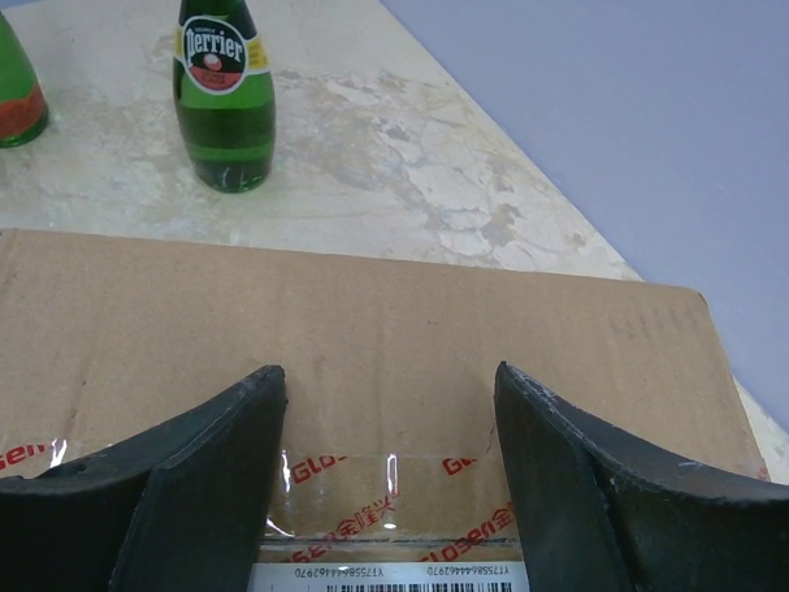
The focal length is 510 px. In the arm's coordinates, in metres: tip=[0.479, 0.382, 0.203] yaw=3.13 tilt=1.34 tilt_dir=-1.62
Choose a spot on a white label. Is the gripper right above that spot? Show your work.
White label: at (330, 590)
Where the gripper would land: (382, 379)
Gap right in the image: about -0.012 m
Gap up in the image: about -0.055 m
Image right, in the arm's axes = (cos(yaw), sin(yaw)) = (cos(3.13), sin(3.13)) = (-1.000, 0.012)
Image up, in the arm's axes = (-sin(yaw), cos(yaw)) = (-0.012, -1.000)
Move = gap right * image right + gap up * image up = -0.012 * (-1.000, 0.012) + (-0.055) * (-0.012, -1.000) = (0.013, 0.055) m
New position = tip + move = (0.479, 0.382) + (0.013, 0.055) = (0.492, 0.437) m
Length of the move = sqrt(0.013^2 + 0.055^2) = 0.057 m
Lined up (within 0.02 m)? 0.057 >= 0.02, so no
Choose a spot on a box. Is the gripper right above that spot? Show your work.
Box: at (96, 338)
Where the gripper would land: (382, 379)
Gap right in the image: about -0.083 m
Gap up in the image: about 0.008 m
Image right, in the arm's axes = (cos(yaw), sin(yaw)) = (cos(3.13), sin(3.13)) = (-1.000, 0.012)
Image up, in the arm's axes = (-sin(yaw), cos(yaw)) = (-0.012, -1.000)
Move = gap right * image right + gap up * image up = -0.083 * (-1.000, 0.012) + 0.008 * (-0.012, -1.000) = (0.083, -0.009) m
New position = tip + move = (0.479, 0.382) + (0.083, -0.009) = (0.562, 0.373) m
Length of the move = sqrt(0.083^2 + (-0.009)^2) = 0.083 m
Lined up (within 0.02 m)? 0.083 >= 0.02, so no
